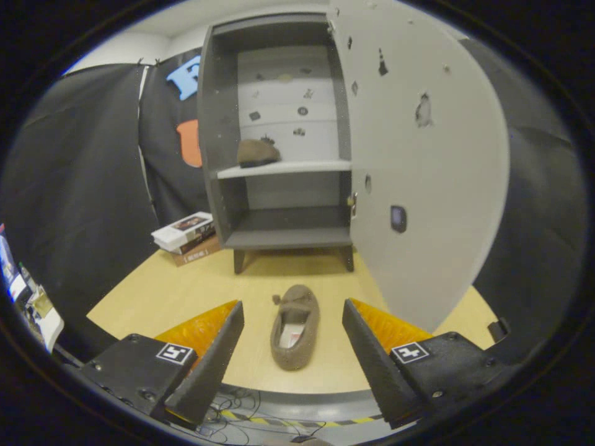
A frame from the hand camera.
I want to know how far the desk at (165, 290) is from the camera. About 49 cm.
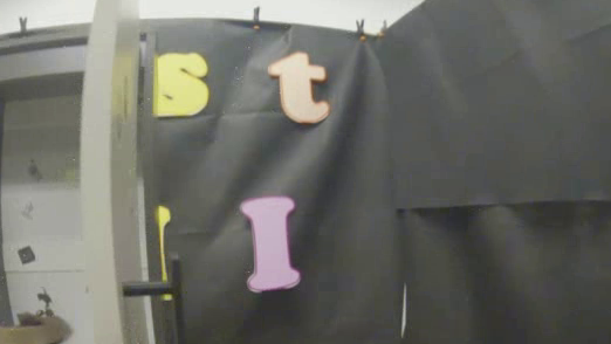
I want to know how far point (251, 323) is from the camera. About 103 cm.
